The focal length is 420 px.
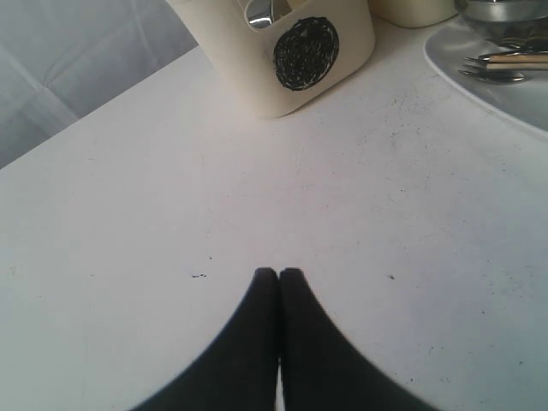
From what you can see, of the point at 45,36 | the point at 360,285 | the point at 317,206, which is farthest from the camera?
the point at 45,36

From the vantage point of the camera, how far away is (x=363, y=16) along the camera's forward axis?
1.449ft

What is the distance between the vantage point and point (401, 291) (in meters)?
0.272

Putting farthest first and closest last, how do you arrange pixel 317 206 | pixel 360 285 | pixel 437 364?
pixel 317 206
pixel 360 285
pixel 437 364

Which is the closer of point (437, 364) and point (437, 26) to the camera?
point (437, 364)

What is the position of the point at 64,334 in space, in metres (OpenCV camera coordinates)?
(-0.189, 0.135, 0.387)

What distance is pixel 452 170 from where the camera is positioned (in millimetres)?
326

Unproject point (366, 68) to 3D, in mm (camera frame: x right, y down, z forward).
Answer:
(104, -130, 469)

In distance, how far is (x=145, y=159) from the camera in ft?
1.796

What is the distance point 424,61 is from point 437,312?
28.1 centimetres

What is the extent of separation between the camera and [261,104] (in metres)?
0.462

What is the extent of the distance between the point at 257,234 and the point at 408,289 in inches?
5.54

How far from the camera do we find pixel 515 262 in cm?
25.5

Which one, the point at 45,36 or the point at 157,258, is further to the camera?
the point at 45,36

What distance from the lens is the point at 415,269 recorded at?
10.99 inches

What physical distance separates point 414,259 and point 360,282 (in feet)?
0.129

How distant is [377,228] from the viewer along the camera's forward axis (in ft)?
1.039

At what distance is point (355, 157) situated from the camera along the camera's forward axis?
382mm

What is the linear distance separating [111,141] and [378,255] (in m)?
0.463

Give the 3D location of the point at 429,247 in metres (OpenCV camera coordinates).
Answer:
(0.106, 0.041, 0.287)

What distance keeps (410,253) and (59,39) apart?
27.08 inches

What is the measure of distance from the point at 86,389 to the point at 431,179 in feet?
1.023
